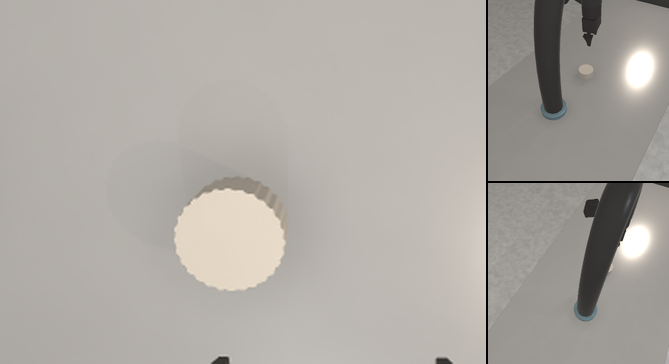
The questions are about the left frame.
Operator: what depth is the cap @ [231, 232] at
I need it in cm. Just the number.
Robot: 25.2
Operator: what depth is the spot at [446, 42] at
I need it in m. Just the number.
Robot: 0.238
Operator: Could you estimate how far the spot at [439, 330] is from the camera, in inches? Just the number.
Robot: 10.8
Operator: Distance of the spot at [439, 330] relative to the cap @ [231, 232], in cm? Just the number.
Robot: 15.0
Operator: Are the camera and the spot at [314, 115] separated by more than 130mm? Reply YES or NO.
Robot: YES
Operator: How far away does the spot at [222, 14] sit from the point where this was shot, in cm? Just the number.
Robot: 25.5
